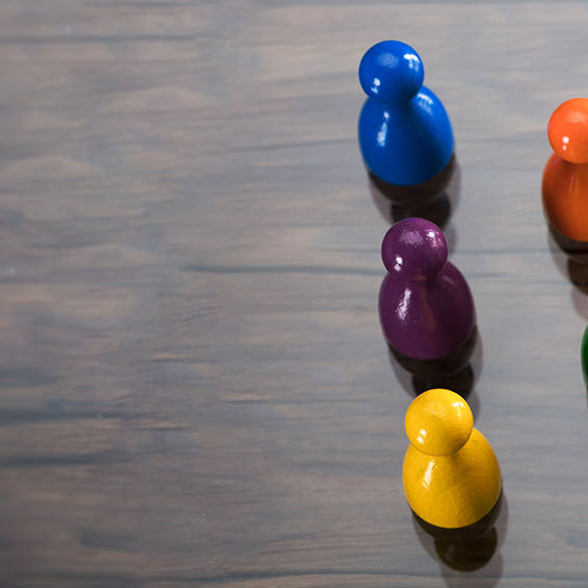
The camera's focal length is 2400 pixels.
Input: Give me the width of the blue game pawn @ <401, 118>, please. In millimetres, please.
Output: Roughly 15 millimetres
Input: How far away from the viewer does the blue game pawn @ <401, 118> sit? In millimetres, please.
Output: Roughly 423 millimetres
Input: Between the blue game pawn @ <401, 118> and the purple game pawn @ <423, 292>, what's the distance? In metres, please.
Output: Roughly 0.04 metres
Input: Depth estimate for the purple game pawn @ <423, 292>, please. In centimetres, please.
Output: Roughly 40 centimetres
